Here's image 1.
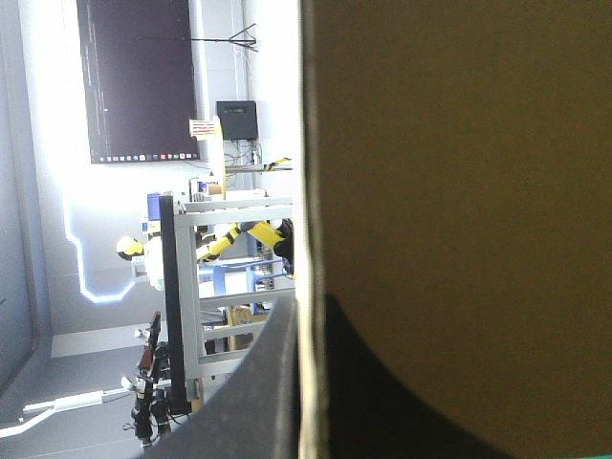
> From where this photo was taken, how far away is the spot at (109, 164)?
about 614 cm
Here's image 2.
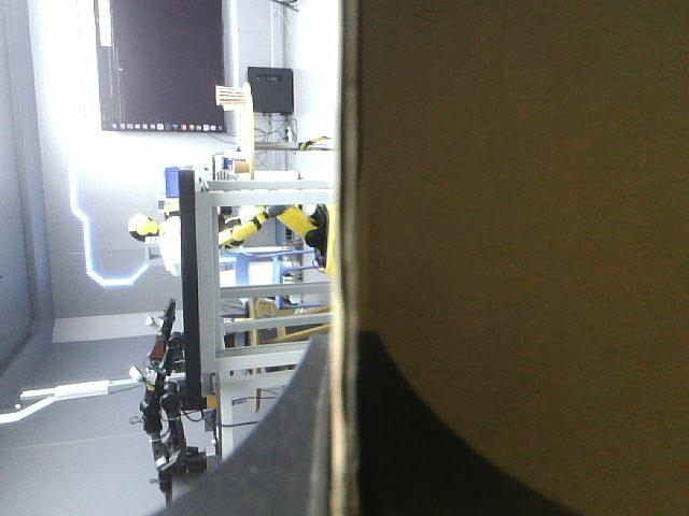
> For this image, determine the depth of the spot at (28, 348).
about 592 cm
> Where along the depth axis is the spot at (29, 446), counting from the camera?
about 398 cm
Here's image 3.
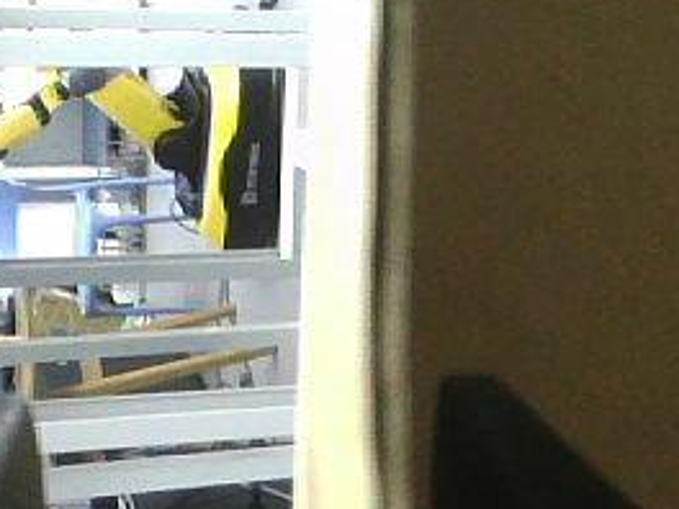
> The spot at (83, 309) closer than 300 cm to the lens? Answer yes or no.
no
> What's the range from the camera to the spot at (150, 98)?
about 403 cm
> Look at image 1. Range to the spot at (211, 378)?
about 191 cm
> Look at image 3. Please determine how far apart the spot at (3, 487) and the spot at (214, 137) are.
about 369 cm
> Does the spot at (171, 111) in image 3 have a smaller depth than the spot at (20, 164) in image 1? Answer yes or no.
yes
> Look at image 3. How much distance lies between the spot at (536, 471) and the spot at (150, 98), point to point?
about 401 cm
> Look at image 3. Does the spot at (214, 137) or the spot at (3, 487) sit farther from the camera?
the spot at (214, 137)
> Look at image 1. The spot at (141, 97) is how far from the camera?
about 604 cm
